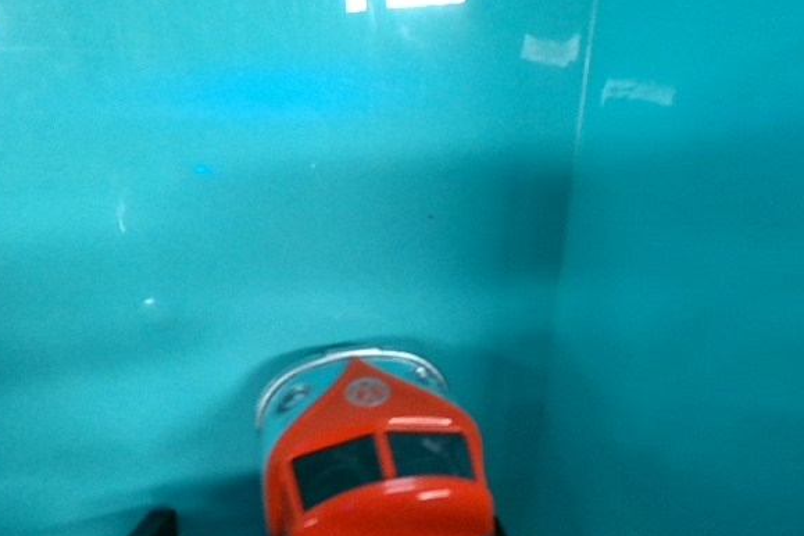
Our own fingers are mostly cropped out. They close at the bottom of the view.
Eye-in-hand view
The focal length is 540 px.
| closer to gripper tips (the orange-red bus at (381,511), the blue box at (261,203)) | the orange-red bus |
